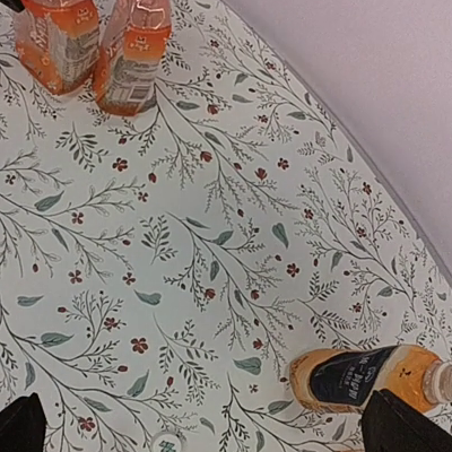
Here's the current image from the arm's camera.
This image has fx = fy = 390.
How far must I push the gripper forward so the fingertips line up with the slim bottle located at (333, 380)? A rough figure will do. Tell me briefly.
Approximately 170mm.
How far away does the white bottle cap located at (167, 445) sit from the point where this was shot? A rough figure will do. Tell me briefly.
341mm.
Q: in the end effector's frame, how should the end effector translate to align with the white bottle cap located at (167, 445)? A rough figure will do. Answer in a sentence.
Adjust 31mm to the left and 259mm down.
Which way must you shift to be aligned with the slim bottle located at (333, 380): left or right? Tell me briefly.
Right, judging by the image.
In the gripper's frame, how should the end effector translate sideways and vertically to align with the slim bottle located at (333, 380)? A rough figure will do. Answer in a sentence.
It's 127mm to the right and 185mm down in the gripper's frame.
